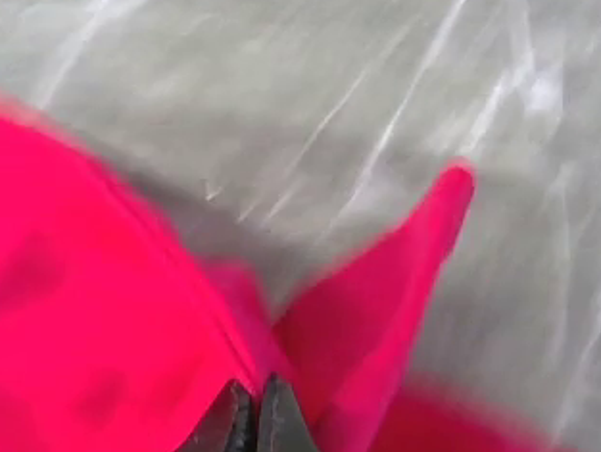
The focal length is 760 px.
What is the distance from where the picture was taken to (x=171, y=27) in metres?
0.292

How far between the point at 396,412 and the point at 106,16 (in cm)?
18.3

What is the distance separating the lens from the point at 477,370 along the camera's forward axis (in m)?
0.271

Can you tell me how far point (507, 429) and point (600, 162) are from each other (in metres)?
0.102

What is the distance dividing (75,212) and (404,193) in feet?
0.390

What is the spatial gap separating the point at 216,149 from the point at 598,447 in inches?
6.95

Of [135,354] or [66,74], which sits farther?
[66,74]

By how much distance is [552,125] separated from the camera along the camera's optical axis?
279 millimetres

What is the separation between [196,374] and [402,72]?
13.2 cm

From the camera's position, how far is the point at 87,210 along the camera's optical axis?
0.270 m

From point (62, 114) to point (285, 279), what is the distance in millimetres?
106

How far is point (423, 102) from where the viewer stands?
0.283m

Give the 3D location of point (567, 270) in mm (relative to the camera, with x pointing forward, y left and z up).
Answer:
(273, -96, -16)

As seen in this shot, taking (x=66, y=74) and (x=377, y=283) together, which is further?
(x=66, y=74)

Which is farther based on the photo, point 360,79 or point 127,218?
point 360,79

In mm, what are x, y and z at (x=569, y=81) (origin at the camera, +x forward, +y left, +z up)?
(280, -97, 51)

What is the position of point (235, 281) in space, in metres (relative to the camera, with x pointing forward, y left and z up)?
(0.270, 0.023, -0.020)

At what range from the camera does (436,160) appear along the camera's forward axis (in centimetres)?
28.0

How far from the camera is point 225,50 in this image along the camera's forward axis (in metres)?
0.289

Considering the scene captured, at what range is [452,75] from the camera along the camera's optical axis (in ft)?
0.928

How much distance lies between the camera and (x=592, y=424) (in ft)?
0.875
